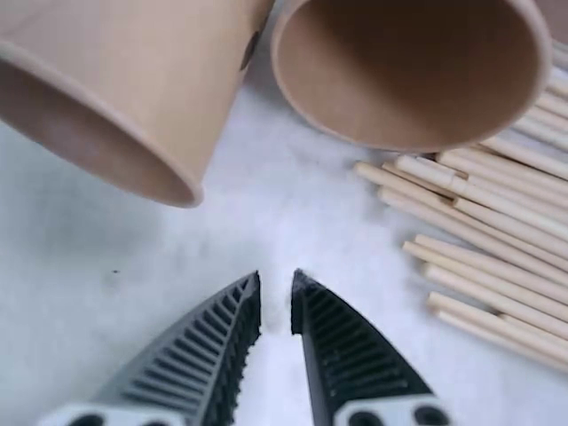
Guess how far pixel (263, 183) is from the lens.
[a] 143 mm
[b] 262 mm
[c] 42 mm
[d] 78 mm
a
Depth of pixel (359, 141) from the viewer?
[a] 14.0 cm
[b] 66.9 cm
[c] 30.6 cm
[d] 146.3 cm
a
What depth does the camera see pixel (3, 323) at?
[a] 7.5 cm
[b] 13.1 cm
b
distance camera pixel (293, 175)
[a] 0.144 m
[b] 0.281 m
a
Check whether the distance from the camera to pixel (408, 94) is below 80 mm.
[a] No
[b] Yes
a
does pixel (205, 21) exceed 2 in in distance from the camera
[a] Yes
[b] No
a
